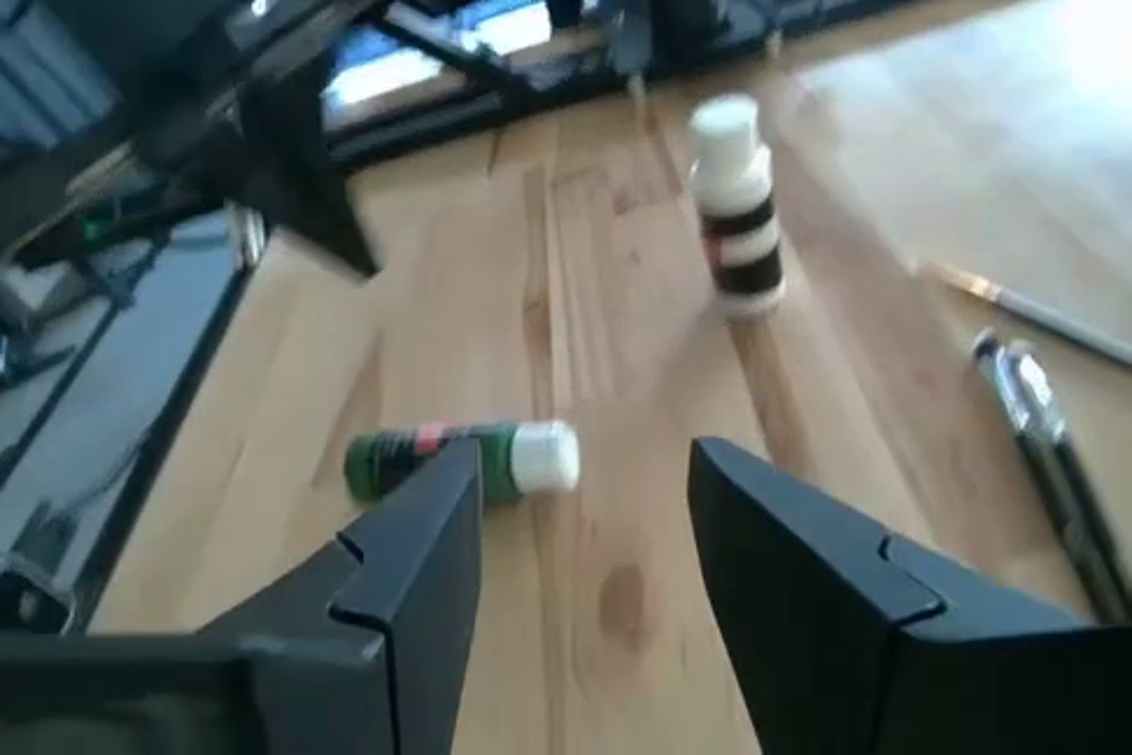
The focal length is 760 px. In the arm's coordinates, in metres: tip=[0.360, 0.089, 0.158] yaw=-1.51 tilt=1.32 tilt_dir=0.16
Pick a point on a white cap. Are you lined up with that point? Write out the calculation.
White cap: at (546, 441)
Where the gripper would land, going straight down: below the picture
Gap right in the picture ≈ -0.050 m
Gap up in the picture ≈ 0.144 m
Picture right, in the arm's axes = (cos(yaw), sin(yaw)) = (cos(-1.51), sin(-1.51)) = (0.061, -0.998)
Picture up, in the arm's axes = (-sin(yaw), cos(yaw)) = (0.998, 0.061)
Move = gap right · picture right + gap up · picture up = -0.050 · (0.061, -0.998) + 0.144 · (0.998, 0.061) = (0.141, 0.059) m
Goal = tip + move = (0.360, 0.089) + (0.141, 0.059) = (0.501, 0.148) m
Length of the move = √(0.141² + 0.059²) = 0.153 m
Lined up (within 0.02 m)? 0.153 ≥ 0.02, so no
